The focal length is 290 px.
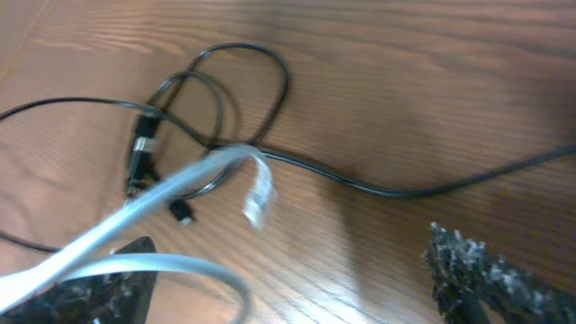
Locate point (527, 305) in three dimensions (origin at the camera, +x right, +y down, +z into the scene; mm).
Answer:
(51, 30, 61)

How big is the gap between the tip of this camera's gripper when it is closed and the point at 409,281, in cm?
8.6

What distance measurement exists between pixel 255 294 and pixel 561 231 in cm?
16.0

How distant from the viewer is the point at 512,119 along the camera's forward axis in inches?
5.88

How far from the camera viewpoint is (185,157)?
0.255 m

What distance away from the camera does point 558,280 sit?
12.2 cm

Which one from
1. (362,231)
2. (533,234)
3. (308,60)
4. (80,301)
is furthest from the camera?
(308,60)

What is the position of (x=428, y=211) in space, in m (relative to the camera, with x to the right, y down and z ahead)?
(0.076, 0.027, 0.153)

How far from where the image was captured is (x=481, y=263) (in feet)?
0.246

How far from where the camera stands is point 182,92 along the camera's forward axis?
0.288 meters

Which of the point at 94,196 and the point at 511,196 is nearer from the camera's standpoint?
the point at 511,196

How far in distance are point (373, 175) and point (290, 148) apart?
0.062 m

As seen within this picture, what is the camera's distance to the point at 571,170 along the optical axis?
0.132 meters

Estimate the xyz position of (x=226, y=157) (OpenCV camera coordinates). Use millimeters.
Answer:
(-47, -2, 232)

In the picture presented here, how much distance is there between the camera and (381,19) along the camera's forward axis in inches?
8.20

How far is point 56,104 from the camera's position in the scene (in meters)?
0.421

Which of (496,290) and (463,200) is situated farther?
(463,200)

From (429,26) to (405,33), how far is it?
1.5 centimetres

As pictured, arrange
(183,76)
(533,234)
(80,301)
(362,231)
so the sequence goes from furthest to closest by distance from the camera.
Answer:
(183,76) → (362,231) → (533,234) → (80,301)

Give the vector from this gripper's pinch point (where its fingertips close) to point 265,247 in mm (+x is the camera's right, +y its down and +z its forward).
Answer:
(-13, 22, 96)

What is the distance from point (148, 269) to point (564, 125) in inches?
7.52

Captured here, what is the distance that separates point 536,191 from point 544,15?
0.329 ft

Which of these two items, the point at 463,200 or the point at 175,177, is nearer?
the point at 463,200

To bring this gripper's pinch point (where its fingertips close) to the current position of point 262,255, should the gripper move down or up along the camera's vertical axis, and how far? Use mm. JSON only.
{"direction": "down", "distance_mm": 26}

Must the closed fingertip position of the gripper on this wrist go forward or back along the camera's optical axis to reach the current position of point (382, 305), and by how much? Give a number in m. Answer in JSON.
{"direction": "forward", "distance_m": 0.054}

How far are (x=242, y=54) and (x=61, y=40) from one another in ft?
1.436

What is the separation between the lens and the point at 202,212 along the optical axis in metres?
0.225
